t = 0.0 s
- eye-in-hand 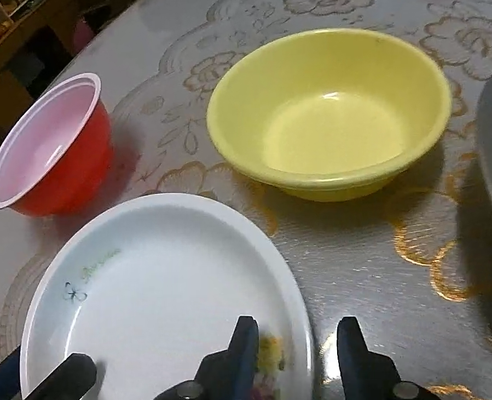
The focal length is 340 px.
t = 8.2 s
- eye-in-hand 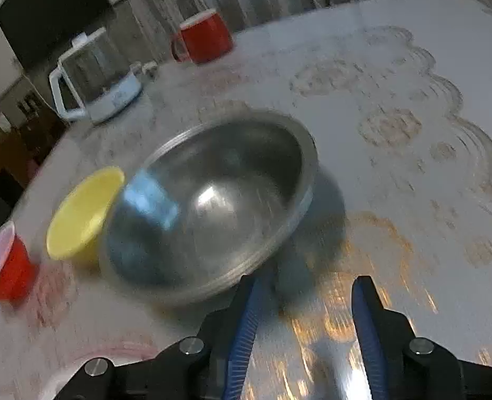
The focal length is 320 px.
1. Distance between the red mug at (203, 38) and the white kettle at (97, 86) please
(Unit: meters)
0.232
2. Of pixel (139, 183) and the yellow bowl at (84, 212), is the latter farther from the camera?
Yes
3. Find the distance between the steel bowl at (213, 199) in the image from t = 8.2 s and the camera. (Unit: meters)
0.281
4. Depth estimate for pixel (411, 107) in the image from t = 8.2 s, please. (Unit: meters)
0.269
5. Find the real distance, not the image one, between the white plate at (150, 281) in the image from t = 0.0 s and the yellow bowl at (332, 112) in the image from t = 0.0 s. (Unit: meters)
0.138
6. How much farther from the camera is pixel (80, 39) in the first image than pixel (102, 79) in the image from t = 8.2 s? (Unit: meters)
1.638
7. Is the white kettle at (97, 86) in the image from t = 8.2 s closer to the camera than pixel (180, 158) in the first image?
No
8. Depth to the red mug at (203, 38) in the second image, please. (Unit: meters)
0.555
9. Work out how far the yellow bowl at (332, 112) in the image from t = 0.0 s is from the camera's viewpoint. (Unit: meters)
0.189
